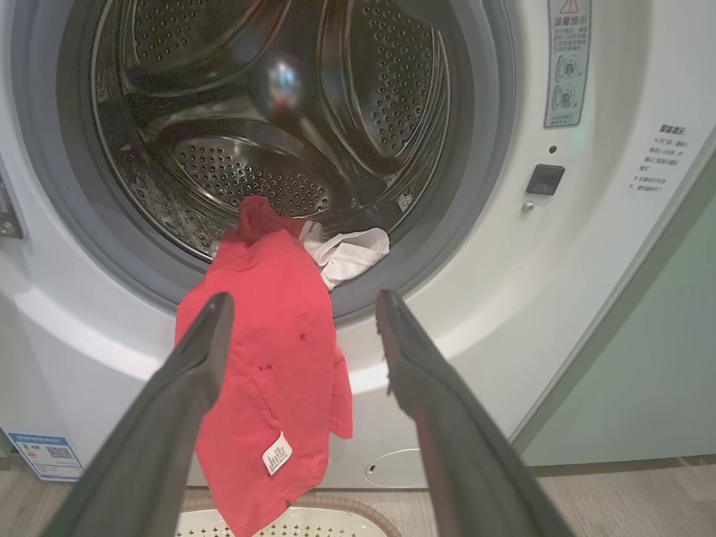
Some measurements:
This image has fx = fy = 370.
**Question:** Give me the range from the camera to the clothes at (x=265, y=351).
A) 0.320 m
B) 0.154 m
**Answer:** A) 0.320 m

**Question:** Pick the farther one: pixel (x=57, y=70) or pixel (x=102, y=266).
A) pixel (x=102, y=266)
B) pixel (x=57, y=70)
**Answer:** A) pixel (x=102, y=266)

**Question:** Taking depth into account, what's the distance between pixel (x=306, y=311) and the clothes at (x=265, y=351)?
A) 0.032 m
B) 0.051 m
**Answer:** B) 0.051 m

**Question:** I need the depth offset of pixel (x=374, y=260) relative to pixel (x=611, y=217), please.
A) 0.062 m
B) 0.112 m
**Answer:** A) 0.062 m

